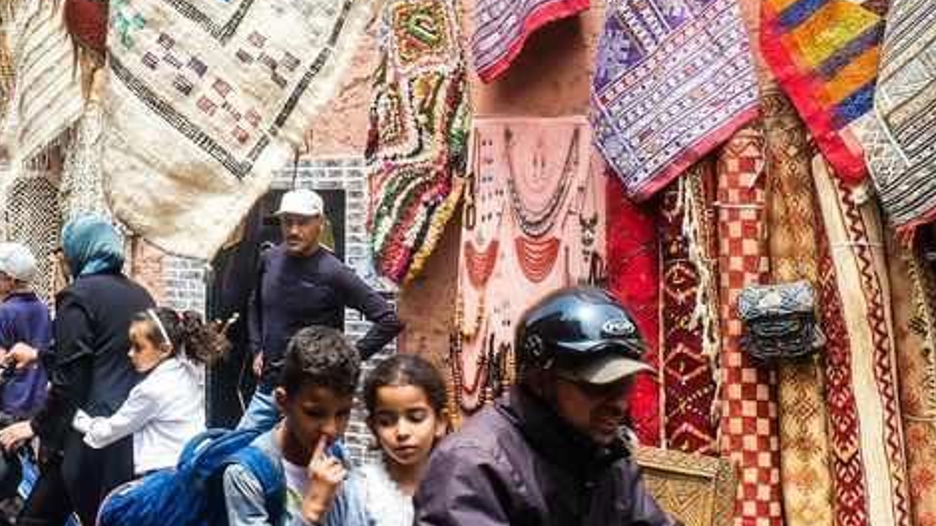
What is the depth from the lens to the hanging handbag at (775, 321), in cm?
494.9
